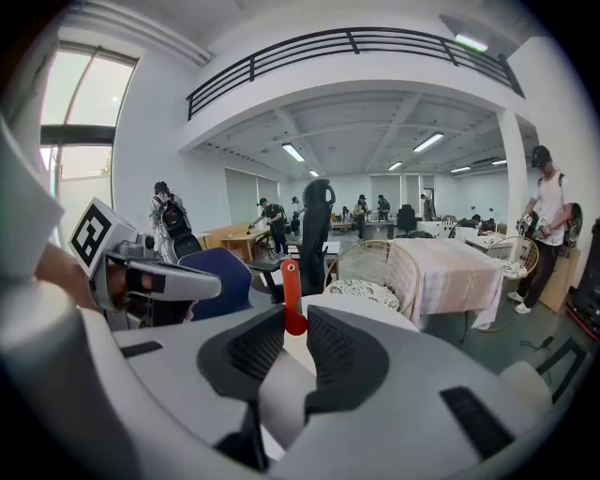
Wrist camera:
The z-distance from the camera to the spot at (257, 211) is 446 centimeters.
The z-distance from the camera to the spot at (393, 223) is 338 centimeters.
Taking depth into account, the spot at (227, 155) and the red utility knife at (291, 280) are 408 centimeters apart.
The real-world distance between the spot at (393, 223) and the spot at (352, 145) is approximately 238 centimeters.
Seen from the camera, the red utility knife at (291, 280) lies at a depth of 10 centimeters.
